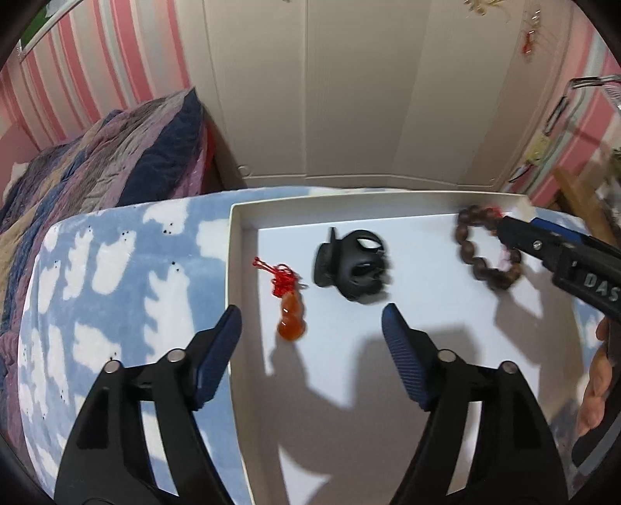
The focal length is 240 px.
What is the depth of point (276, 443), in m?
0.125
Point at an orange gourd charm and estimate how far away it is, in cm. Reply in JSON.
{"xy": [292, 326], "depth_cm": 16.5}
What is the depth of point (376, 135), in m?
0.892
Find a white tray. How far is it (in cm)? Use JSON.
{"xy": [330, 428], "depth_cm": 13.4}
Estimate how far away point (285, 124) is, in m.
0.836
